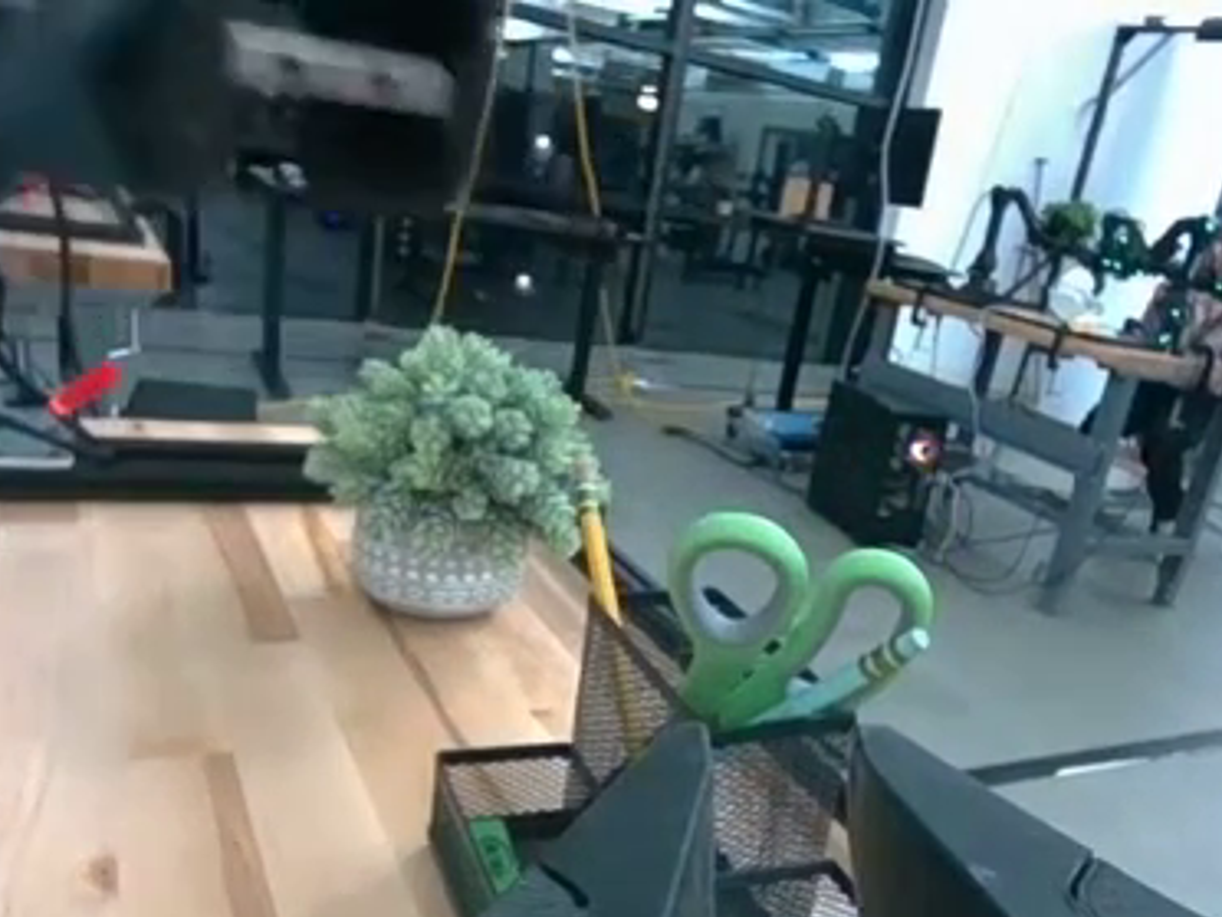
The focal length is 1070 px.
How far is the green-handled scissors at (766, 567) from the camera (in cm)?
31.9
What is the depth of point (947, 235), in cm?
403.6
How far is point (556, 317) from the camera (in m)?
4.80
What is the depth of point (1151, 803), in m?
2.32
